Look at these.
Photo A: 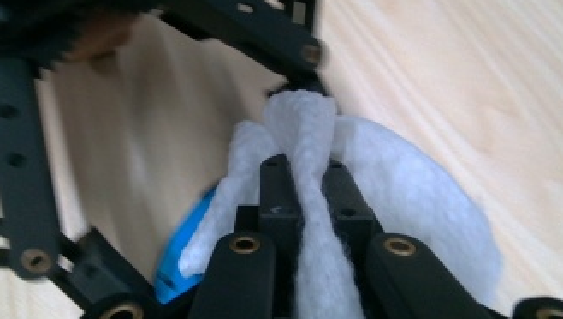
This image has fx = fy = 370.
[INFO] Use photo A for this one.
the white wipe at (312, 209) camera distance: 7.8 cm
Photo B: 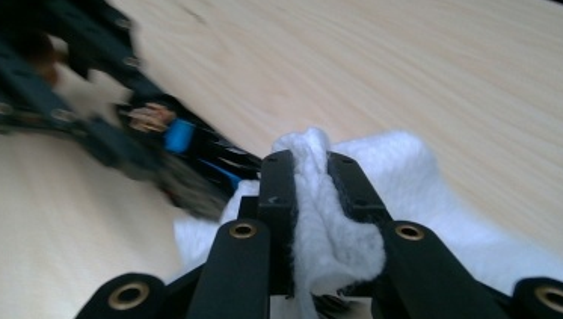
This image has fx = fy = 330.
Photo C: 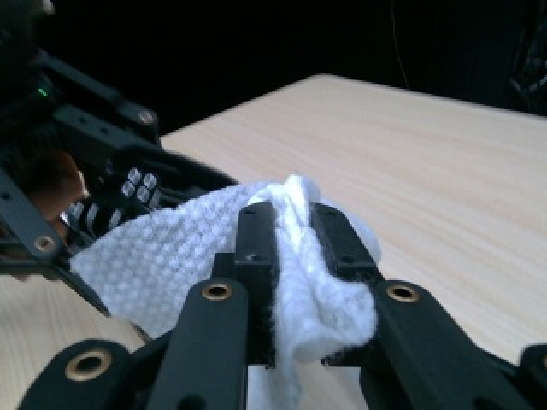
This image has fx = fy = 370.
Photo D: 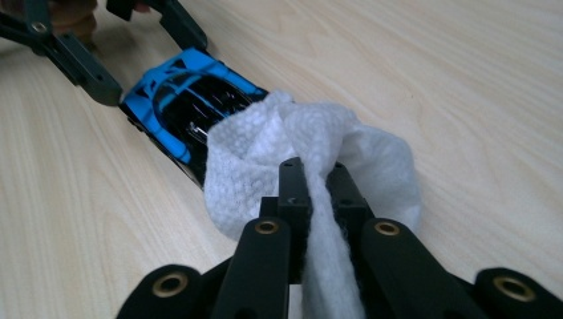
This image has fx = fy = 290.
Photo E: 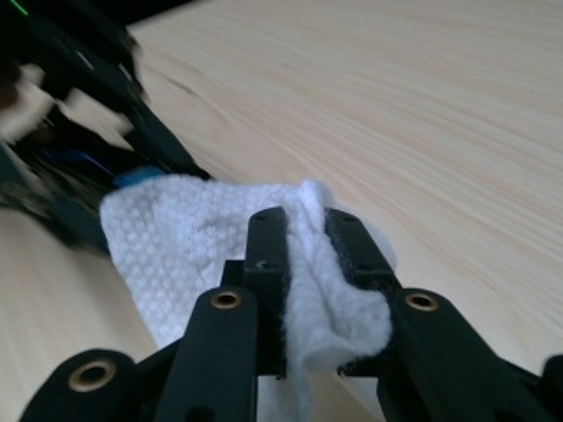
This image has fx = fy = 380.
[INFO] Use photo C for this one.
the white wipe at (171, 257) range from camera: 10.5 cm
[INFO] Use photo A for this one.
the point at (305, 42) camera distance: 10.7 cm
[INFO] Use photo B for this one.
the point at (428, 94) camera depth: 26.2 cm
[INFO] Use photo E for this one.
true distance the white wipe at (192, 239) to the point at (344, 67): 25.4 cm
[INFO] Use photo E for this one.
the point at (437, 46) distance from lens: 33.2 cm
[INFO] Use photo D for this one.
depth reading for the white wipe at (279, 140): 12.0 cm
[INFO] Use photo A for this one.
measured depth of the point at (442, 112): 15.8 cm
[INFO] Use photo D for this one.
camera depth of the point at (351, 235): 7.4 cm
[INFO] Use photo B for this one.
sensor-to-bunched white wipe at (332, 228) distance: 7.8 cm
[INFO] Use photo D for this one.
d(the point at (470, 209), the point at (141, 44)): 27.0 cm
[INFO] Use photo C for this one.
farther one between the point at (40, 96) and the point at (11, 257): the point at (40, 96)
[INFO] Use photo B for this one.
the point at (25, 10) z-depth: 14.7 cm
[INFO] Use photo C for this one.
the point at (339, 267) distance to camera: 7.8 cm
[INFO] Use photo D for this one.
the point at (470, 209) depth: 13.6 cm
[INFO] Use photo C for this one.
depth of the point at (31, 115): 13.9 cm
